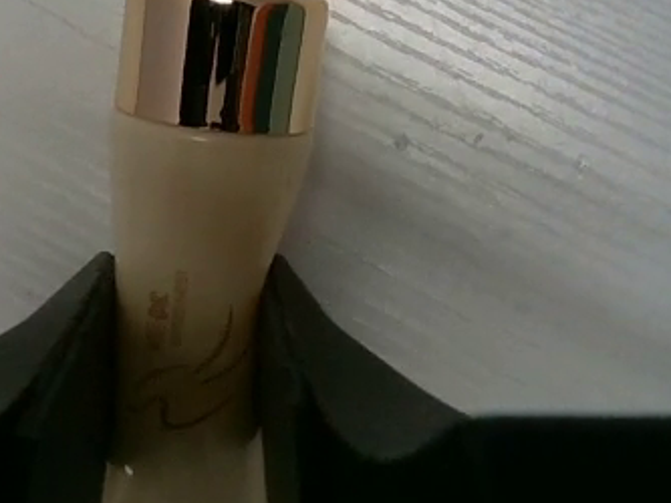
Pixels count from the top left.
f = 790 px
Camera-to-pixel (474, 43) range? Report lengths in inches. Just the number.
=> 5.7
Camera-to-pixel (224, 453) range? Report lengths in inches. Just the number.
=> 5.2
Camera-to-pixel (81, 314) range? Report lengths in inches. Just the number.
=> 4.3
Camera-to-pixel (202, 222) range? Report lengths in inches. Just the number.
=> 4.7
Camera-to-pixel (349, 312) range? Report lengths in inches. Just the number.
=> 6.1
